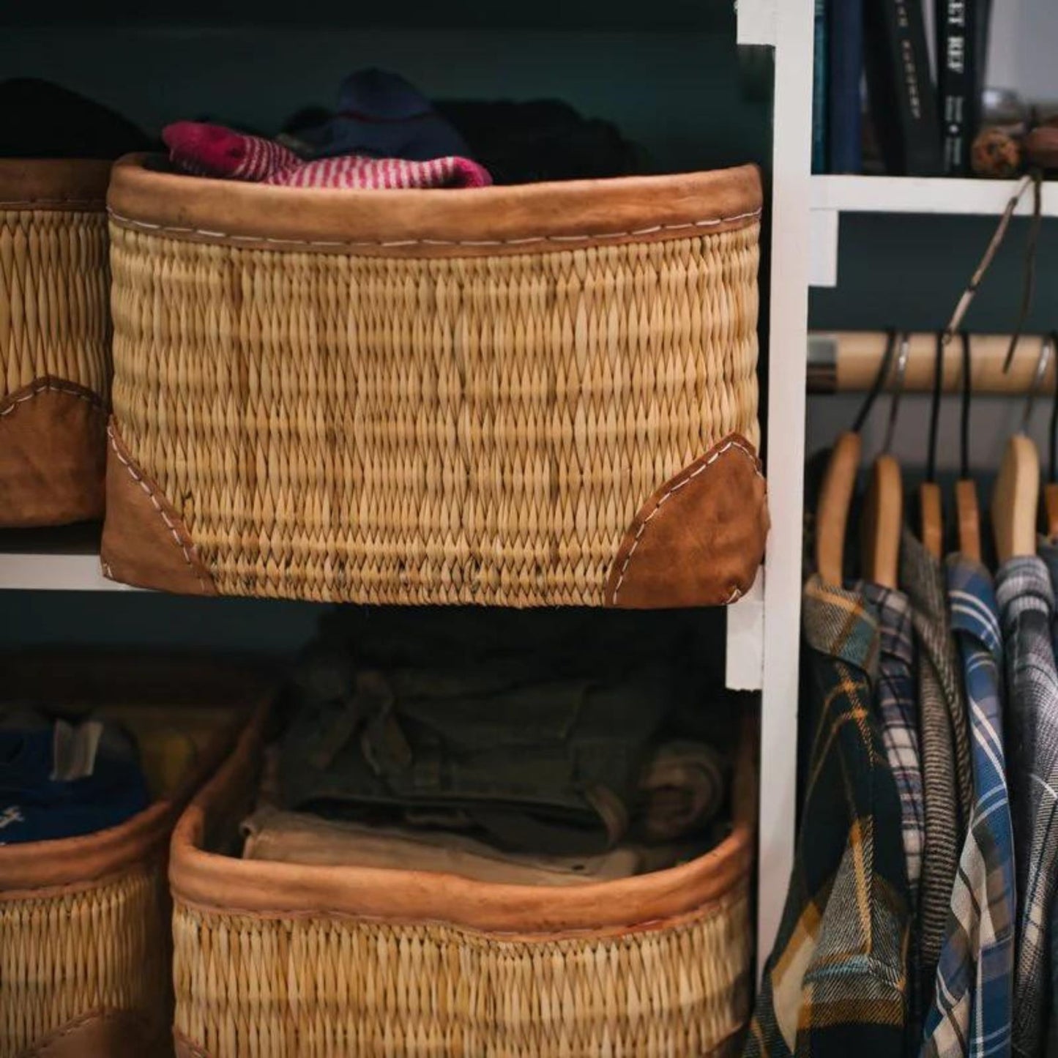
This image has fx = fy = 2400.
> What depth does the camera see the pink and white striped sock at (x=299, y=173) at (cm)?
about 134.6 cm
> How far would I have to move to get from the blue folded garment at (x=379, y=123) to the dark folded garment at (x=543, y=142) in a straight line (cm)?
about 11.1 cm
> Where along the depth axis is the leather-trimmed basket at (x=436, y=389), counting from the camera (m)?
about 1.321 m
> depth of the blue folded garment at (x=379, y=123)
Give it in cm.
about 138.0 cm
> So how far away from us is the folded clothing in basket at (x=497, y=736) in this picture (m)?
about 1.460 m
